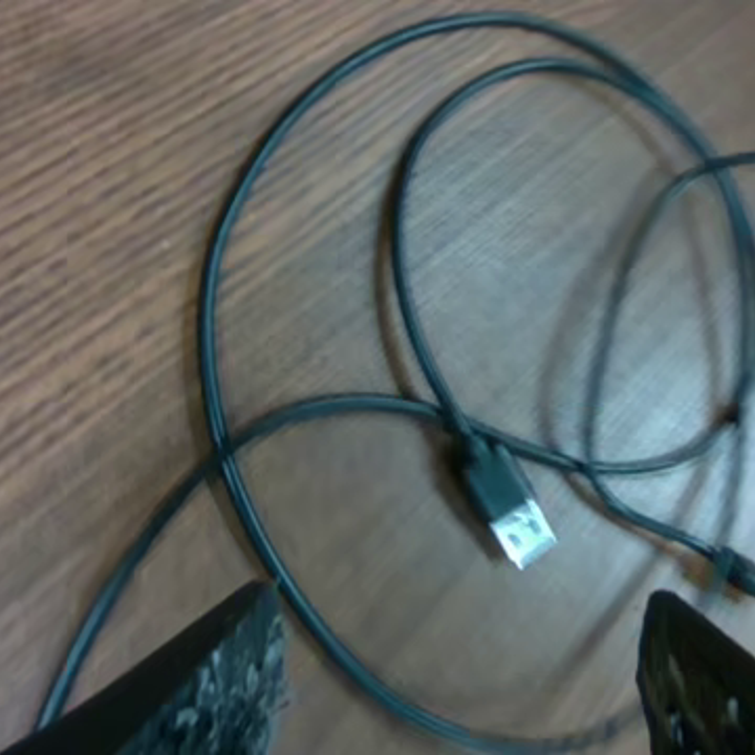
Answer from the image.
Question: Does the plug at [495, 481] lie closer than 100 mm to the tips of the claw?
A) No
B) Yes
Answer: B)

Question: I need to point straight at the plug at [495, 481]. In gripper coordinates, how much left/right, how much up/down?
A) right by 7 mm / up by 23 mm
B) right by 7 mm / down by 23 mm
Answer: B)

